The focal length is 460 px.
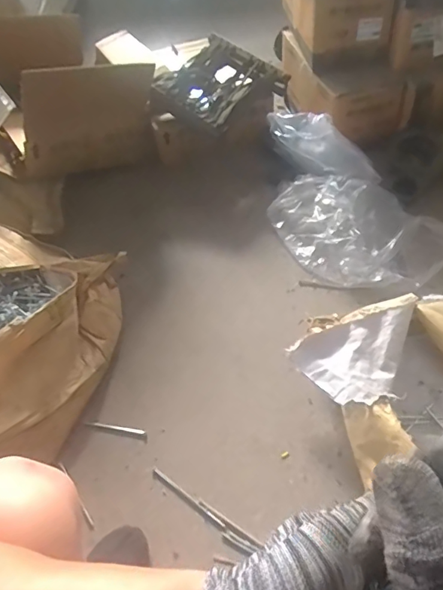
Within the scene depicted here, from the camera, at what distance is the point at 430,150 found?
1.16 metres

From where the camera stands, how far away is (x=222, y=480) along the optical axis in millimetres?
820

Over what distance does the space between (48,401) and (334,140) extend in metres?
0.83

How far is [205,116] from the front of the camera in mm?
1141

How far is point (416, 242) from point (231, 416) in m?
0.57

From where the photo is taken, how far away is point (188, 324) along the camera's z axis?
101.0 cm

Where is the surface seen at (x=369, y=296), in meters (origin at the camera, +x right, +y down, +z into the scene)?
(0.321, 0.003, 1.000)

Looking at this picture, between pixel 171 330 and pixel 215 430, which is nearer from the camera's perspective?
pixel 215 430

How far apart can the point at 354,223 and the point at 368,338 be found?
326 millimetres

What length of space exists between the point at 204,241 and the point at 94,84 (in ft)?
1.47

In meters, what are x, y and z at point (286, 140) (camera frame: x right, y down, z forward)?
(0.163, -0.391, 1.142)

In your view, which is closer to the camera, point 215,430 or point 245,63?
point 215,430

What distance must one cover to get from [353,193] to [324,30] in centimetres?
39.9

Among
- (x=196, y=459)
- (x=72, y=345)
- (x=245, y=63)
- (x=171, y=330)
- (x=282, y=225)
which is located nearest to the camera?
(x=196, y=459)

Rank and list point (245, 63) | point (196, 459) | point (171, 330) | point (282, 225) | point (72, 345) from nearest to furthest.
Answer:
point (196, 459), point (72, 345), point (171, 330), point (282, 225), point (245, 63)

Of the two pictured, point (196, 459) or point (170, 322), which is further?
point (170, 322)

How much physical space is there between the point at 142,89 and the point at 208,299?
1.890ft

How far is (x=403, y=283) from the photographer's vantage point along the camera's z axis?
99.6 centimetres

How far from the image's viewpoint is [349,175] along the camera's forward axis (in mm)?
1126

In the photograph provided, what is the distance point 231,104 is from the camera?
3.771ft

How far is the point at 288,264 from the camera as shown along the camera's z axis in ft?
3.47

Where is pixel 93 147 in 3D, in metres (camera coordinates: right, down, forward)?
(-0.334, -0.386, 1.192)

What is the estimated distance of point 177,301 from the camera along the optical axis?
104.7cm
